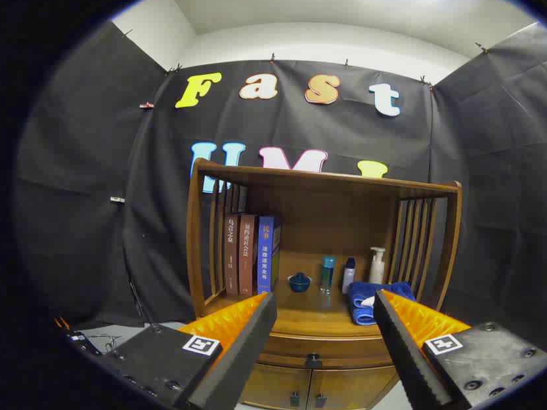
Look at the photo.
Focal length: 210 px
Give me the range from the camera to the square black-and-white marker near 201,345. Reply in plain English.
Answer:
From the lens, the square black-and-white marker near 201,345 is about 2.7in away.
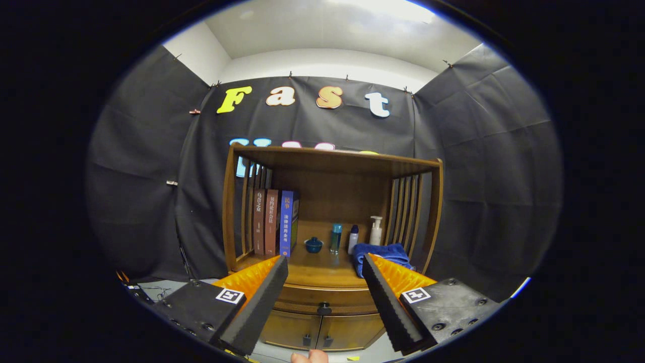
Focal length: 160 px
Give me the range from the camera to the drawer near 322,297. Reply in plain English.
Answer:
From the lens, the drawer near 322,297 is about 13.4in away.
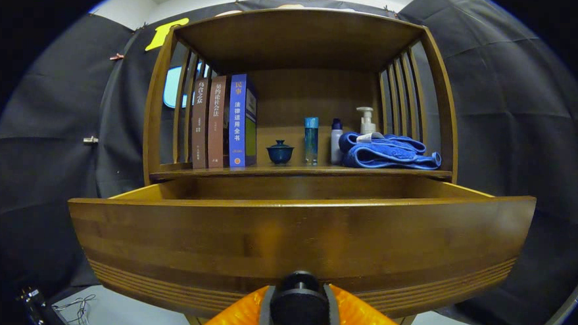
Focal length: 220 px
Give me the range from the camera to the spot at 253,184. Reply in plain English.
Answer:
From the lens, the spot at 253,184 is about 13.4in away.
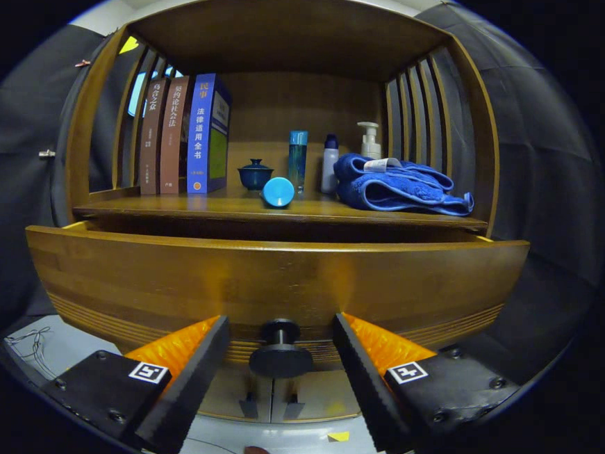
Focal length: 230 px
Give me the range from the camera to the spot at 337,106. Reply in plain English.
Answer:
From the lens, the spot at 337,106 is about 19.4in away.
